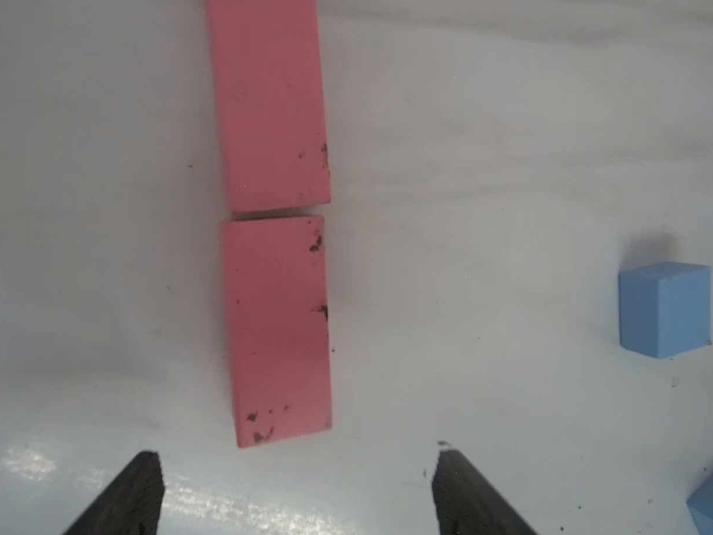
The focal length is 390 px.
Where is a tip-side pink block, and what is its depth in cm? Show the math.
Position in the image: (280, 330)
Endpoints: (271, 218), (283, 440)
Apparent span = √((283 − 271)² + (440 − 218)²) = 222 px
Actual span ≈ 5.9 cm
Depth = focal length × actual span / apparent span = 390 × 5.9 / 222 = 10.4 cm
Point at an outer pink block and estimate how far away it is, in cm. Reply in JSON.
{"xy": [267, 81], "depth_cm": 10.1}
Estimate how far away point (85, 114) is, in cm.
10.5
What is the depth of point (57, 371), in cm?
10.9
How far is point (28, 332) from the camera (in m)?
0.107
